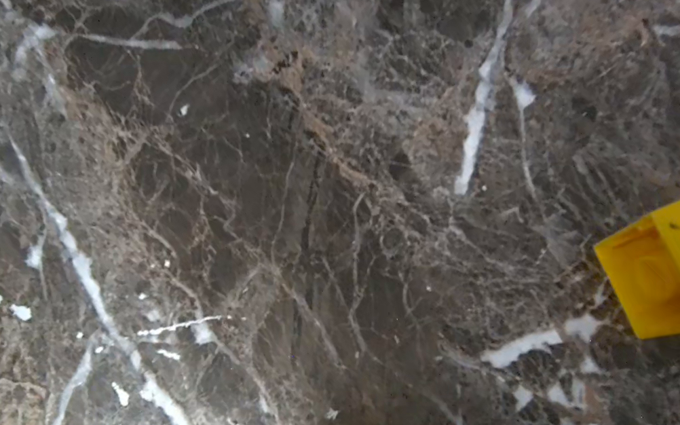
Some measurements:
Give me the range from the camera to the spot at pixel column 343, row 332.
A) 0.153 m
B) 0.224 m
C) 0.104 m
A
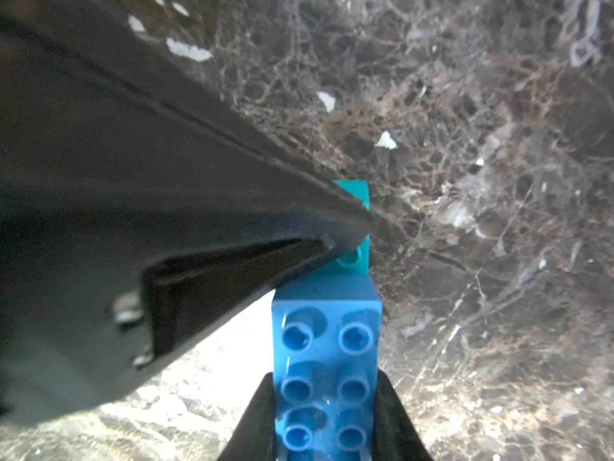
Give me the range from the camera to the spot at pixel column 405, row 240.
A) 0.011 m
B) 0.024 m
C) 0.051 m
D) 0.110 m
D
